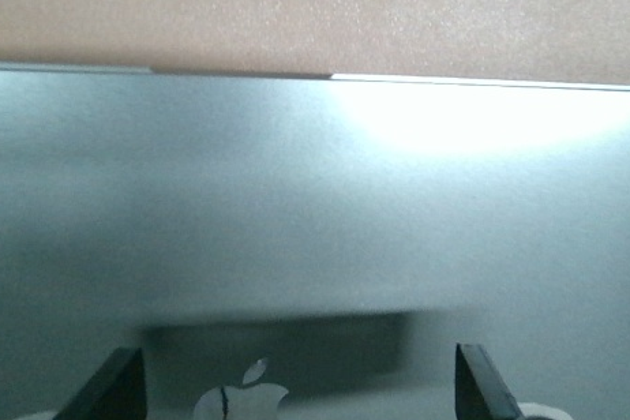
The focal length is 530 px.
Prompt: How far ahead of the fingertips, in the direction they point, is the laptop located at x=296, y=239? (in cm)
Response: around 0.7 cm

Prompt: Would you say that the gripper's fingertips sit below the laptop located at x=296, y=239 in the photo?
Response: yes

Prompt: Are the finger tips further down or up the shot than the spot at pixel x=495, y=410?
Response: up

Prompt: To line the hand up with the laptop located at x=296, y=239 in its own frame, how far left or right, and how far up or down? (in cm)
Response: left: 0.2 cm / up: 3.6 cm

